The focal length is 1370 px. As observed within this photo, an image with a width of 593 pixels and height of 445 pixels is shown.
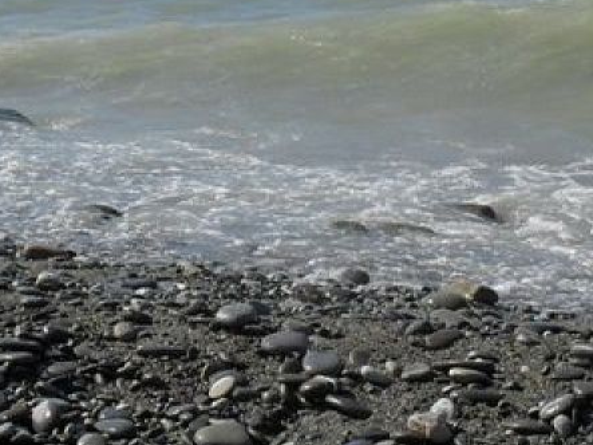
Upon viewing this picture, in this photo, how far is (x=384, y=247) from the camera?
296 inches

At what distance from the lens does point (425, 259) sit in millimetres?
7307

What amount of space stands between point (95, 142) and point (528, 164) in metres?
3.19

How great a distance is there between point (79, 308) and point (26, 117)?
5.04 metres

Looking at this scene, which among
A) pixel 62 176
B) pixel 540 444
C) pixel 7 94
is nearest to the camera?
pixel 540 444

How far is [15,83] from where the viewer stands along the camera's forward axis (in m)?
12.4

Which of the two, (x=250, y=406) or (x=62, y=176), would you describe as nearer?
(x=250, y=406)

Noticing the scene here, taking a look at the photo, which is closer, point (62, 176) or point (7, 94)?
point (62, 176)

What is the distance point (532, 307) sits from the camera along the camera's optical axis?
6517mm

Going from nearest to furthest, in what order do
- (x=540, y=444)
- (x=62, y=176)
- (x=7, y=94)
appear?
(x=540, y=444) < (x=62, y=176) < (x=7, y=94)

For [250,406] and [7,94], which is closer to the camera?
[250,406]

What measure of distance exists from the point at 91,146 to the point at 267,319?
435 cm

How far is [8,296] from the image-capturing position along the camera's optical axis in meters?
6.46

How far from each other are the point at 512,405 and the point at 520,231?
2718 mm

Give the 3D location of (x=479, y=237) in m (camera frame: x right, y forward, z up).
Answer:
(1.03, 7.71, -0.09)

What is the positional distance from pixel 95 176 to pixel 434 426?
471cm

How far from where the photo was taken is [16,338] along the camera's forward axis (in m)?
5.83

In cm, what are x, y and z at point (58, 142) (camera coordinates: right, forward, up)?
(-175, 1023, 59)

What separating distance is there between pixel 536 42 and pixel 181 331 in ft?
26.5

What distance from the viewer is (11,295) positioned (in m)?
6.47

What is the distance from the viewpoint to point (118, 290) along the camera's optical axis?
669 cm

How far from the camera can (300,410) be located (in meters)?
5.26

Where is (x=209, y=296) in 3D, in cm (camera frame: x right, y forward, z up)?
(-41, 655, -35)
